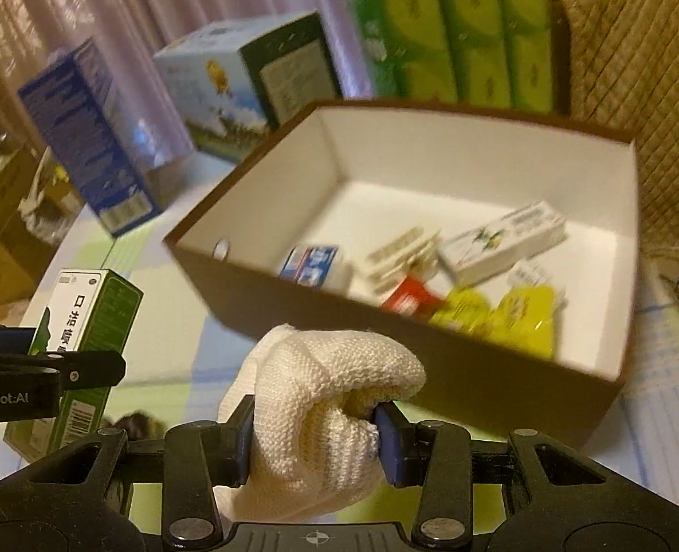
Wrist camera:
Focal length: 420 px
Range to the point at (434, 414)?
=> about 299mm
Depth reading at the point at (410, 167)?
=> about 460mm
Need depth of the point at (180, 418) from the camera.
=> about 353mm
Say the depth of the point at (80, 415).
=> about 182mm
